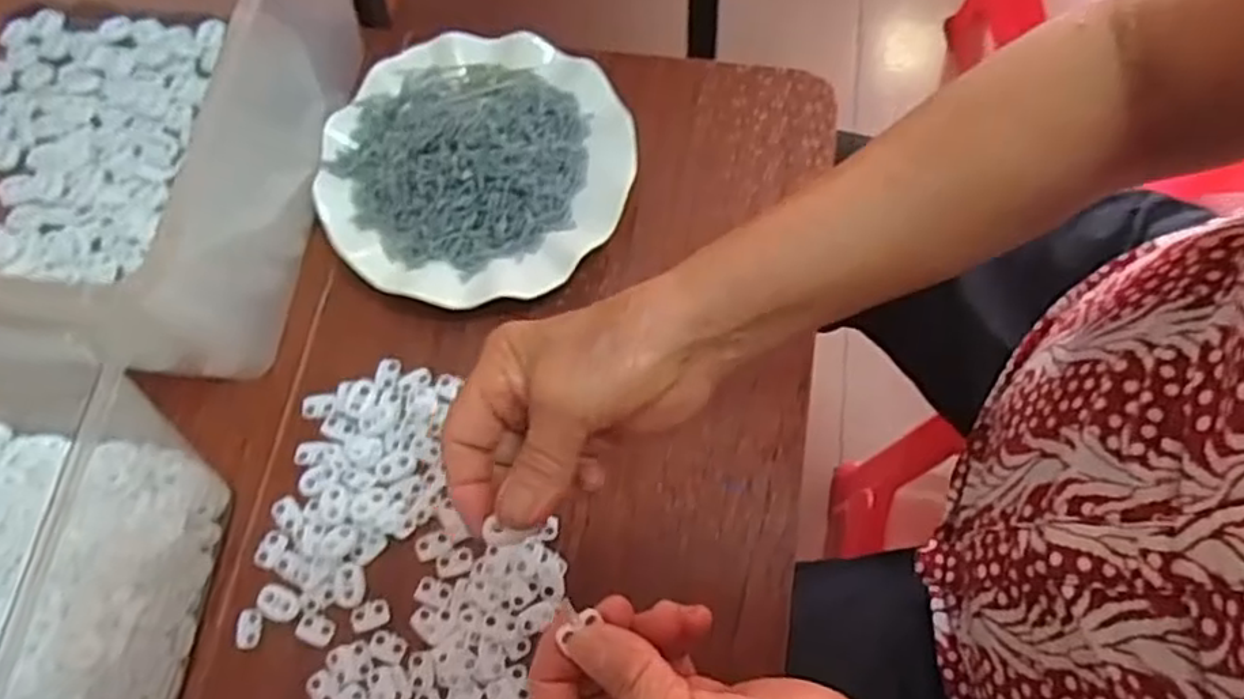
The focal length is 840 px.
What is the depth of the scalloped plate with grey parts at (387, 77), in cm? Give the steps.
Opposite edges: (316, 175), (636, 175)
Physical span ≈ 18.7 cm
Apparent span = 636 - 316 = 320 px
Depth = focal length × physical span / apparent span = 840 × 18.7 / 320 = 49.1 cm
